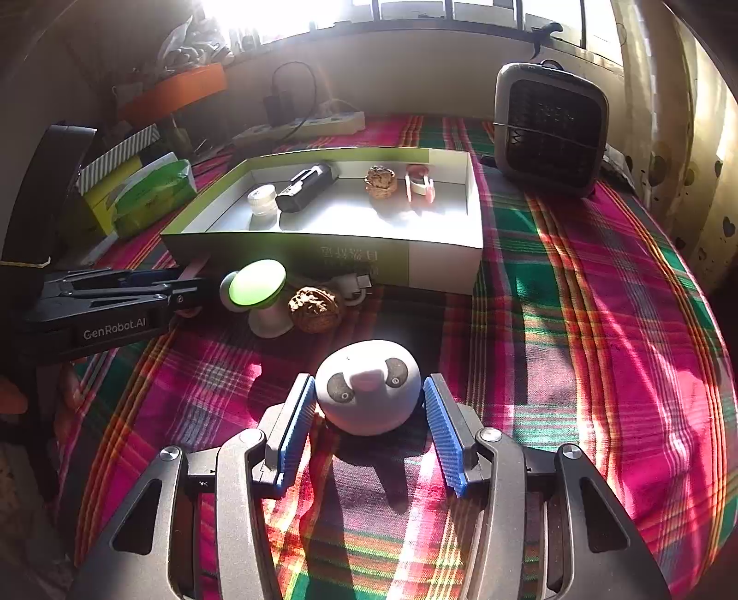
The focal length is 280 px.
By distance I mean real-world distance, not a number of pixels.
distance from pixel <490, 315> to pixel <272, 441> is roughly 4.9 inches
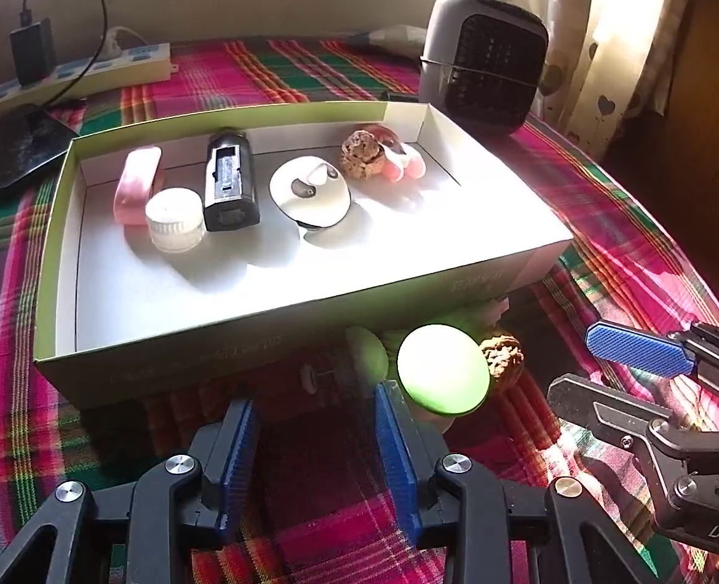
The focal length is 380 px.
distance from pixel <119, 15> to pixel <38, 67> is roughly 6.3 inches
